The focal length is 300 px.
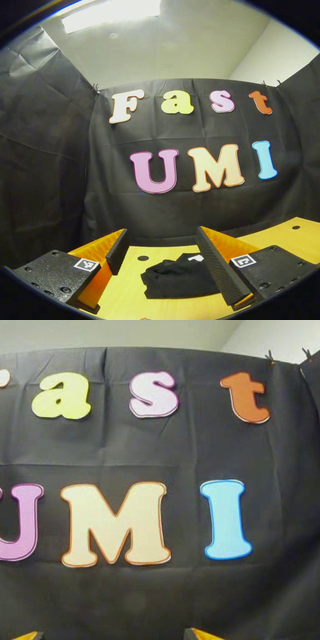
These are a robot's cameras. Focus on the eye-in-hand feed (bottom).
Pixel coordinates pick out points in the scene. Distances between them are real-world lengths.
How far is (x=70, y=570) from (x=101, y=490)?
31.8 cm

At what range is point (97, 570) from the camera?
0.881m

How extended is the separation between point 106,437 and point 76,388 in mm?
288

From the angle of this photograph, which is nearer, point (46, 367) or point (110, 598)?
point (110, 598)

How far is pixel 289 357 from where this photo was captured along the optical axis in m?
1.631

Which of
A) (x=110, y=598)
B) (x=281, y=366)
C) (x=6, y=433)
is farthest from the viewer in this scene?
(x=281, y=366)

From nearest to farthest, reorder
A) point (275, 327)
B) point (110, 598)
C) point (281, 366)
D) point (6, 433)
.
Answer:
point (110, 598) → point (6, 433) → point (281, 366) → point (275, 327)

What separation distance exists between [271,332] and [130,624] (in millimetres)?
2217

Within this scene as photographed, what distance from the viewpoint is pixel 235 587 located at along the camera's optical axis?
2.957 ft

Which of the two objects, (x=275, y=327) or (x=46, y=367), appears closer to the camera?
(x=46, y=367)

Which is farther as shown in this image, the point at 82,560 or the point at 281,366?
the point at 281,366

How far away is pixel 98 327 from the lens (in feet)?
6.896

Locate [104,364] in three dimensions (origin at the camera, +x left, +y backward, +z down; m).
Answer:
(0.214, -1.184, -0.575)

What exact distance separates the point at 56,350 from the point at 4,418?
17.91 inches

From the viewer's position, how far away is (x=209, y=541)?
3.097ft

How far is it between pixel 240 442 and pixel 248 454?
5.8cm

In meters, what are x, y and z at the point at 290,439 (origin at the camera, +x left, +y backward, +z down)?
(-0.523, -1.098, -0.195)

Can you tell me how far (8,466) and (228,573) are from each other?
2.854 feet

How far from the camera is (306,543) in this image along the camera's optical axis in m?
0.969

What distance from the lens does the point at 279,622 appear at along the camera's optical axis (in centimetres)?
87.9

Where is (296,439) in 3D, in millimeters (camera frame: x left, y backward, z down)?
(-547, -1096, -198)

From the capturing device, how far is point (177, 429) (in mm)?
1089

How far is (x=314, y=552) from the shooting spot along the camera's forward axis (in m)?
0.974
